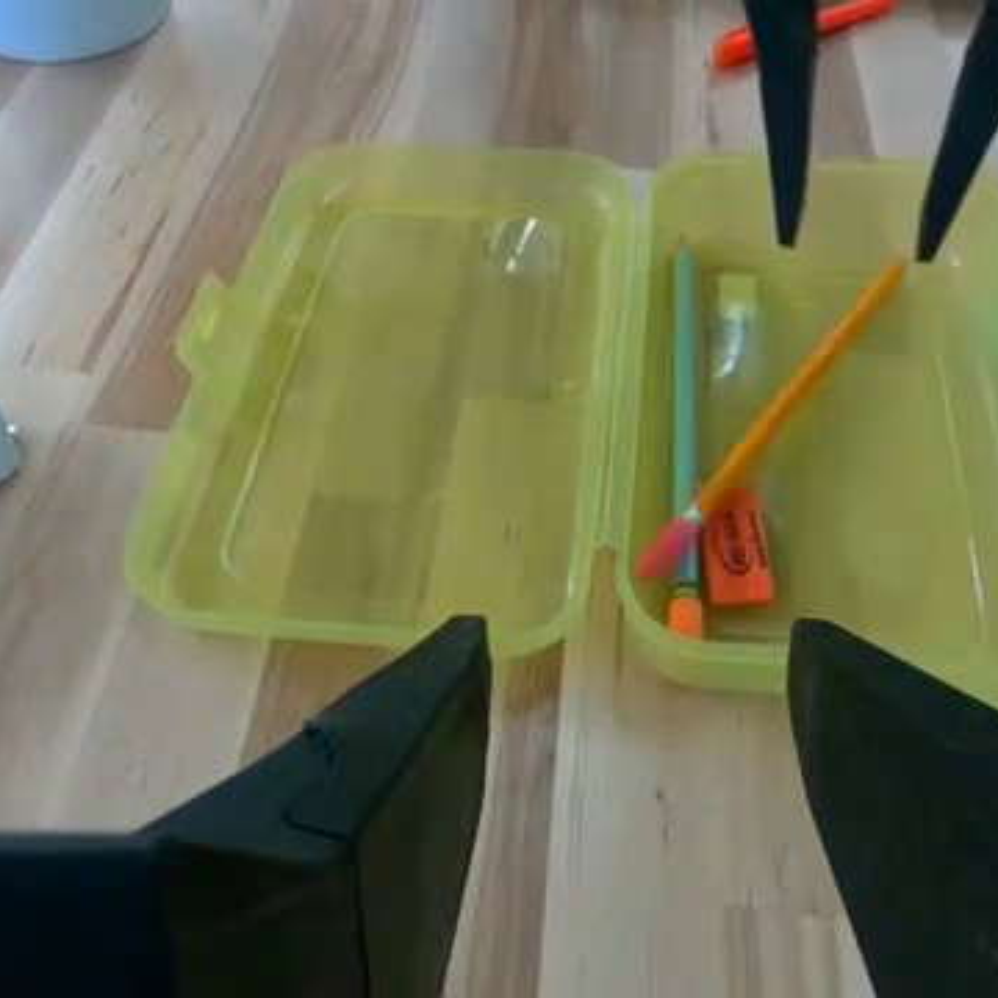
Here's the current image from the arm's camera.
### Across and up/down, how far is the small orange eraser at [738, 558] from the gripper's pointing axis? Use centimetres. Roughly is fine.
4 right, 6 down

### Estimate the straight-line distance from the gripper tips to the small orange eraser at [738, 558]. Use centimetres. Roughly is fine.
18

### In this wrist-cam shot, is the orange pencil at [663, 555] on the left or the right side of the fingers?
right

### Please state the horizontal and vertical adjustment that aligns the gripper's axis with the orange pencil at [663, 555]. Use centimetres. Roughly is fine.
2 right, 6 down

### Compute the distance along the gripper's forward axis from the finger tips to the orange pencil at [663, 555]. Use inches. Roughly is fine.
6

